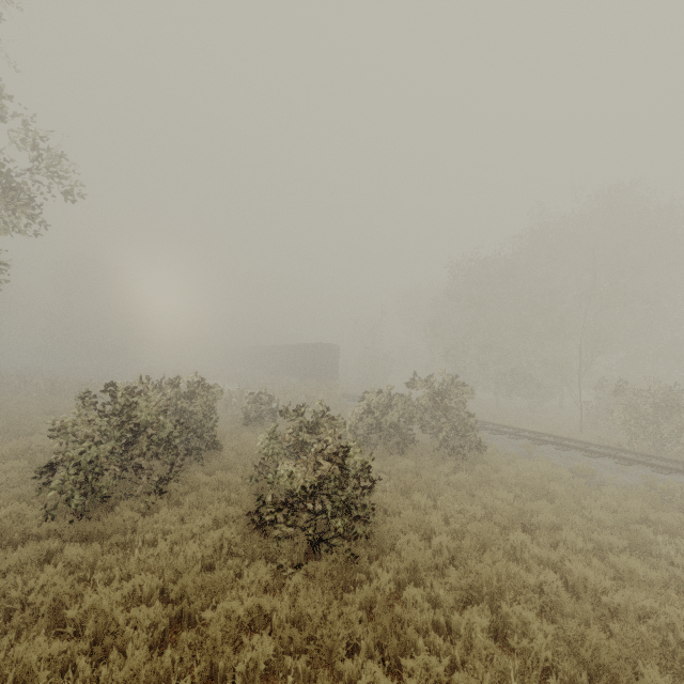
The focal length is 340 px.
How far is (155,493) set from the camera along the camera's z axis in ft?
28.8

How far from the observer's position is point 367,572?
240 inches

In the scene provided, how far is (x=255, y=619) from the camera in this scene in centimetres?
484

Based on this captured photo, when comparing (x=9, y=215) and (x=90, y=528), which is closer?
(x=90, y=528)

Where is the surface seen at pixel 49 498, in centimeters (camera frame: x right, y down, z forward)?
(-700, 375, 820)

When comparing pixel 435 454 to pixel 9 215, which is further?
pixel 435 454

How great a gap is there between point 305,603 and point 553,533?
226 inches

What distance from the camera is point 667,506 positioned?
9.59m

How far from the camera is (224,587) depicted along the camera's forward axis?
17.7ft

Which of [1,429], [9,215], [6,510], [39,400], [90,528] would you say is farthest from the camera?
[39,400]

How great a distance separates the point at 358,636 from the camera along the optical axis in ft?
14.0

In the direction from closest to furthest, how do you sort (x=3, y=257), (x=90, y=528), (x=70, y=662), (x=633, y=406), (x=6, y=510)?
(x=70, y=662) → (x=90, y=528) → (x=6, y=510) → (x=633, y=406) → (x=3, y=257)

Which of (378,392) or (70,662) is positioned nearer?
(70,662)

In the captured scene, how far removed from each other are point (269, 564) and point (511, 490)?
779cm

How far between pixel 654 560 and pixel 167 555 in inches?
380

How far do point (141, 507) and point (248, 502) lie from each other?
238 centimetres

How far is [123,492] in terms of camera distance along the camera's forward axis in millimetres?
8211

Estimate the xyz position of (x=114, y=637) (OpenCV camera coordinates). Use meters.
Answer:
(-2.81, 3.65, 4.23)

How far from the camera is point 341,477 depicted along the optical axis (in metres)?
6.48

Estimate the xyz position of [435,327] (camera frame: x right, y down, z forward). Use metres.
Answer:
(8.93, -1.38, 32.66)
